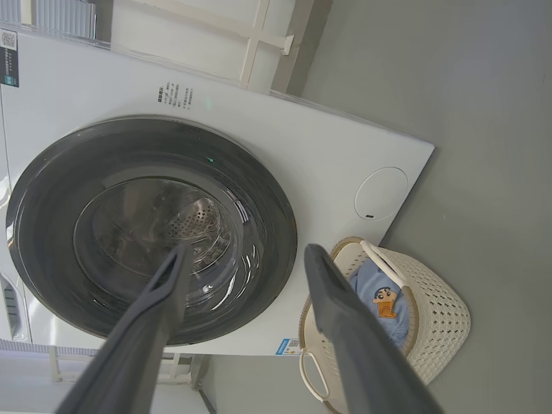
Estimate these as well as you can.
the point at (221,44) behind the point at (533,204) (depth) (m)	0.690
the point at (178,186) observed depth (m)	0.456
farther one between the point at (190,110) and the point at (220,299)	point at (220,299)
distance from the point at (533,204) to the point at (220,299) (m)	0.492
